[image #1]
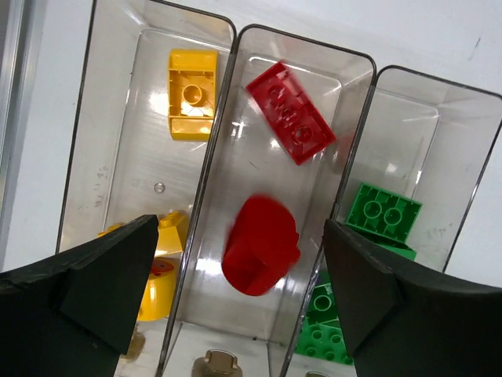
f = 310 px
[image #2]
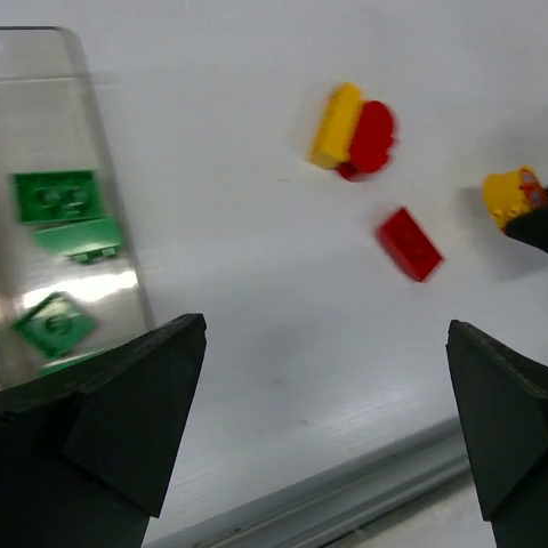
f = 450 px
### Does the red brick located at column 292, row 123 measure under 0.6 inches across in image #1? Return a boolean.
False

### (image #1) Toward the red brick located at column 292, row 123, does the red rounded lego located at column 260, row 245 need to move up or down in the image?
Up.

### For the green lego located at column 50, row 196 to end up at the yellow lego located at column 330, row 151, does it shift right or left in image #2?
Right.

